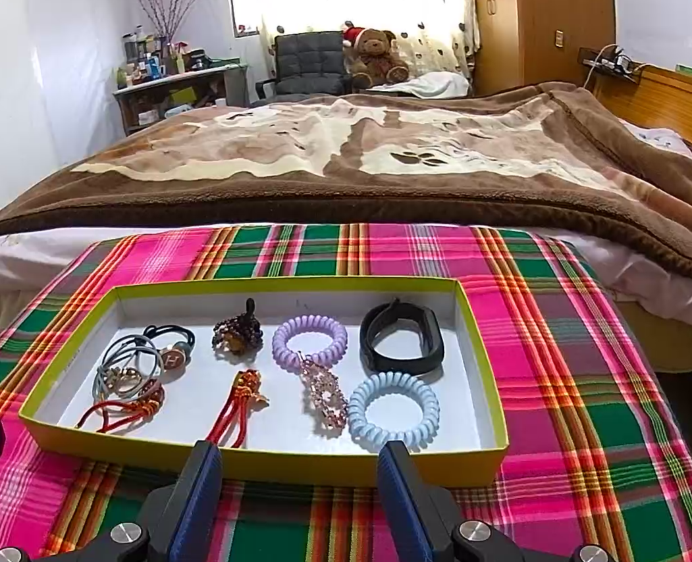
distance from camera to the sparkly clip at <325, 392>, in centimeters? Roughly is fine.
24 cm

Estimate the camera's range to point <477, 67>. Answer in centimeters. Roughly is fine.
230 cm

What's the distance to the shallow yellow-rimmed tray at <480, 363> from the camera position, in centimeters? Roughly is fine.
23 cm

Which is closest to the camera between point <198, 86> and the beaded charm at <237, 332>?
The beaded charm at <237, 332>

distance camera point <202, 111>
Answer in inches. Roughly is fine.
64 in

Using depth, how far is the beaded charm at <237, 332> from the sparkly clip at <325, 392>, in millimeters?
74 mm

